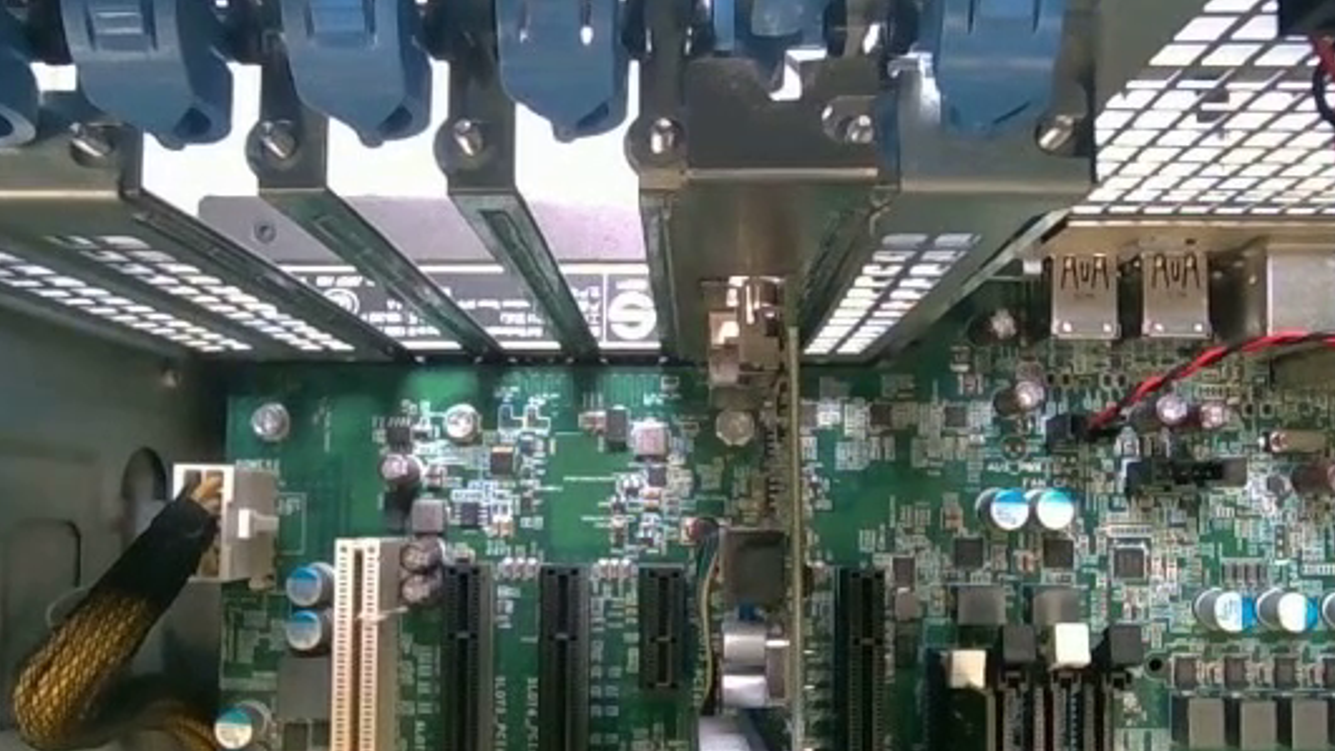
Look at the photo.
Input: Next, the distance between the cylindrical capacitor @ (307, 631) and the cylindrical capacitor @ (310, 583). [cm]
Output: 1.0 centimetres.
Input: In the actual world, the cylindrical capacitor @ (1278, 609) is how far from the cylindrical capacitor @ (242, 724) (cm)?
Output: 21.4 centimetres.
